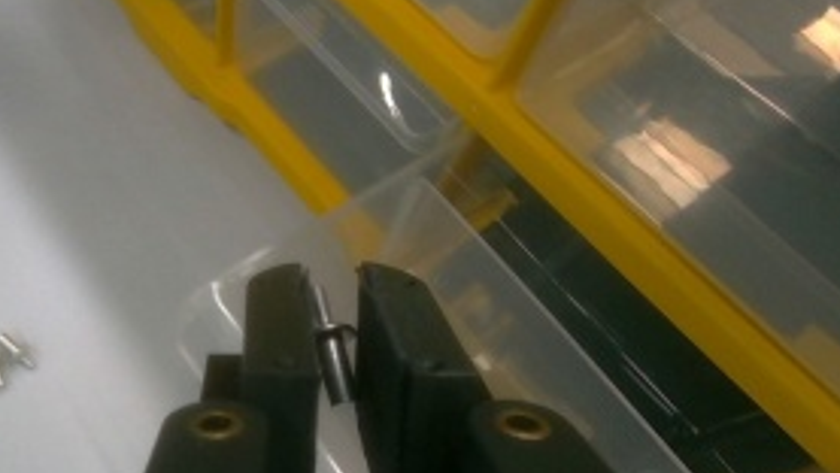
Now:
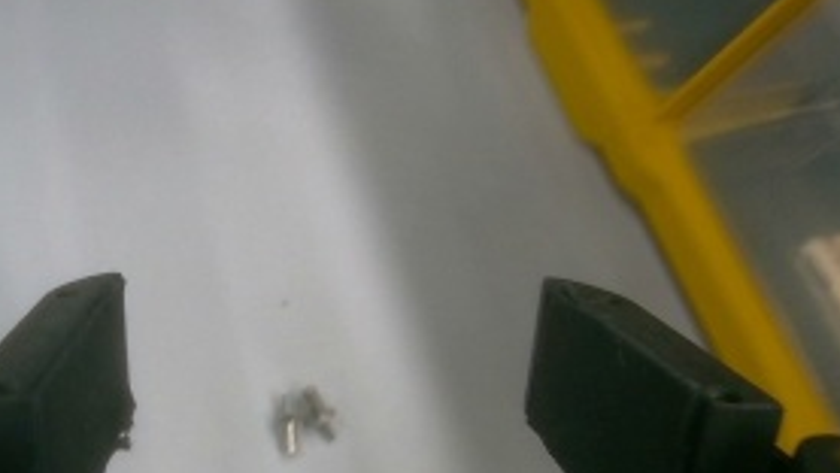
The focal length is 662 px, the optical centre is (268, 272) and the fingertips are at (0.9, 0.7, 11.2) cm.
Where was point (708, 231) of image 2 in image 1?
[277, 131]
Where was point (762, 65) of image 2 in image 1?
[251, 8]
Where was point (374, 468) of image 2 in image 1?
[75, 384]
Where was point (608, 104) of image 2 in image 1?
[188, 65]
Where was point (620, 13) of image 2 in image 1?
out of view
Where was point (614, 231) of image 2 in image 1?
[232, 157]
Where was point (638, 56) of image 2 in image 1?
[202, 25]
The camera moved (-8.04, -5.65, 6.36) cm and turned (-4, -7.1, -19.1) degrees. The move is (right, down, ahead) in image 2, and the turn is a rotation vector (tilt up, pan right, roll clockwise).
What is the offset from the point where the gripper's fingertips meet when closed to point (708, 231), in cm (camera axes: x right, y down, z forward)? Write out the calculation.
In image 1: (277, 131)
Lens distortion: small
With the camera's turn undone = (277, 131) rotated by (4, 7.1, 19.1) degrees = (414, 105)
Disparity in x = 414 - 708 = -294 px
Pixels from centre = 414 - 268 = 146 px
Depth = (focal length · move right - pixels from centre · move ahead) / disparity = (662 · (-8.04) - 146 · 6.36) / (-294) = (-5322.48 - 928.56) / (-294) = -6251.04 / (-294) = 21.3 cm
Right of the camera = (x - centre x) · depth / focal length = (708 - 268) · 21.3 / 662 = 14.2 cm
Down from the camera = (y - centre y) · depth / focal length = (231 - 272) · 21.3 / 662 = -1.3 cm
From the fingertips = (right, down, depth) - fingertips = (14.2, -1.3, 21.3) - (0.9, 0.7, 11.2) = (13.3, -2.0, 10.1) cm
Between the fingers? no
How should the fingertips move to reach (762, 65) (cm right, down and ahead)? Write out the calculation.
In image 1: (251, 8)
Lens distortion: small
With the camera's turn undone = (251, 8) rotated by (4, 7.1, 19.1) degrees = (432, -27)
Disparity in x = 432 - 762 = -330 px
Pixels from centre = 432 - 268 = 164 px
Depth = (focal length · move right - pixels from centre · move ahead) / disparity = (662 · (-8.04) - 164 · 6.36) / (-330) = (-5322.48 - 1043.04) / (-330) = -6365.52 / (-330) = 19.3 cm
Right of the camera ≈ 14.6 cm
Down from the camera ≈ -6.1 cm
From the fingertips = (right, down, depth) - fingertips = (14.6, -6.1, 19.3) - (0.9, 0.7, 11.2) = (13.7, -6.8, 8.1) cm
Between the fingers? no
